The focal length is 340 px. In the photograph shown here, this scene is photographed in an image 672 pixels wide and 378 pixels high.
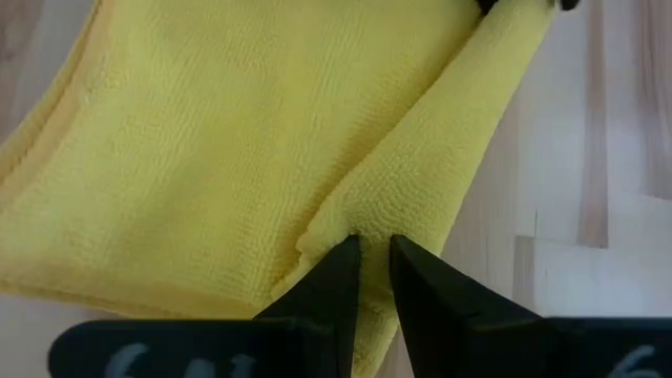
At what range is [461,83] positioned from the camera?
12.0 centimetres

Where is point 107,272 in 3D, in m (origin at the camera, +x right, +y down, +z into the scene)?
(-0.070, 0.024, 0.101)

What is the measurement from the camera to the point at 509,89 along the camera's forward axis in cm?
12.4

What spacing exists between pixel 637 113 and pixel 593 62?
0.093 feet

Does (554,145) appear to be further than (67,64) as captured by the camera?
Yes

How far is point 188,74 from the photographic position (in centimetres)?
11.6

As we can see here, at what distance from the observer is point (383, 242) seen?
10.4 centimetres

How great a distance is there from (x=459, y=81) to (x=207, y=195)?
95 millimetres

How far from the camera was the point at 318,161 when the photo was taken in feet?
0.379

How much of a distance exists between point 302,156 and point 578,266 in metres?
0.109

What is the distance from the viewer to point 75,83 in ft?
0.355

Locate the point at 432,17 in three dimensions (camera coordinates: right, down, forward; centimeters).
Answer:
(3.6, -6.8, 13.1)

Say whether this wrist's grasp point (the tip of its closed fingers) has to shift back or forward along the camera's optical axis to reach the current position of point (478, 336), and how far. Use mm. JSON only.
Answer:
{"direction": "back", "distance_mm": 59}

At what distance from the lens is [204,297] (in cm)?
10.4

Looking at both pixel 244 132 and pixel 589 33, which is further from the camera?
pixel 589 33

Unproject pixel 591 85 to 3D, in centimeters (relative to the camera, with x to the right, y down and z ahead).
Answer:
(10.3, -4.4, 13.7)

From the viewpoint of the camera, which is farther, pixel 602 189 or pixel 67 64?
pixel 602 189

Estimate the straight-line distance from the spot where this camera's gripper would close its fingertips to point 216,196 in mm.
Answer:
53

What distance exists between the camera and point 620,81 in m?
0.140

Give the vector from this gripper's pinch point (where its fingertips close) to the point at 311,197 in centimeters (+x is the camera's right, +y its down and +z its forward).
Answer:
(-1.9, -1.7, 0.2)

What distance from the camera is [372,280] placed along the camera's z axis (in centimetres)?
10.3

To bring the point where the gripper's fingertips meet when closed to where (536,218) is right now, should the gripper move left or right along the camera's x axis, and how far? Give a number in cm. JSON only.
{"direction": "right", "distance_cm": 6.2}

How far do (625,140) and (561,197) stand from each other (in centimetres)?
4.1

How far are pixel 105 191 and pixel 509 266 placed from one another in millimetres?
137

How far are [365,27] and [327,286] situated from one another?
10.0 cm
